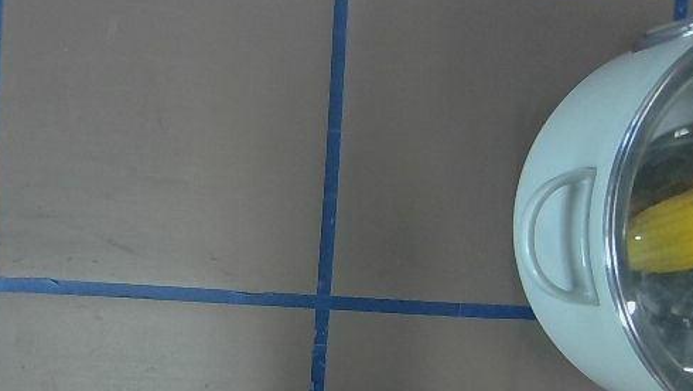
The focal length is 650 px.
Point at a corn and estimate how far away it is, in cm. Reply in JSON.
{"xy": [672, 235], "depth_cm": 38.6}
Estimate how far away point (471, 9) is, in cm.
45.7
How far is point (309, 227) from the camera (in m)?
0.459
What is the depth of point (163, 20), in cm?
45.2
